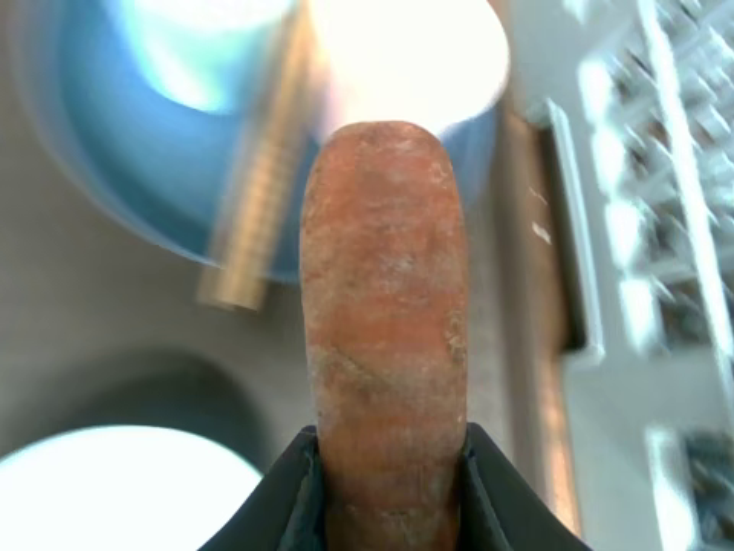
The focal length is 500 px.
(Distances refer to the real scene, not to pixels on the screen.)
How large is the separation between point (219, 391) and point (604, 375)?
196 millimetres

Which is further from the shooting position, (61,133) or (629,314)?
(629,314)

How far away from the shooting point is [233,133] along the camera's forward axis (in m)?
0.260

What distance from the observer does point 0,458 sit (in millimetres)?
206

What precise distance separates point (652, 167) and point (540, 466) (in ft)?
0.549

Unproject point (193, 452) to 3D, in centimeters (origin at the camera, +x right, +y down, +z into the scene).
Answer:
(-6.5, 6.6, 18.8)

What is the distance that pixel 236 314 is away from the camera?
0.800ft

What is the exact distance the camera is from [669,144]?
0.225 meters

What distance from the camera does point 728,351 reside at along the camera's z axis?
7.85 inches

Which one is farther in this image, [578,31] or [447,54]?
[578,31]

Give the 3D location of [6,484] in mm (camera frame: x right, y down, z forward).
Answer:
(-120, 70, 168)

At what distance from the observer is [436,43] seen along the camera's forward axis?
0.689 feet

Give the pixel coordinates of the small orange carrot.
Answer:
[386, 276]

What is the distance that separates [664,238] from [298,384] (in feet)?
0.621

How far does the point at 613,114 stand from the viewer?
0.842ft

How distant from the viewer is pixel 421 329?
7.7 centimetres

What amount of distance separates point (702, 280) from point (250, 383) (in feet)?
0.681

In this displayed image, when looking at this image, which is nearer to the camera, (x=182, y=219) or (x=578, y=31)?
(x=182, y=219)
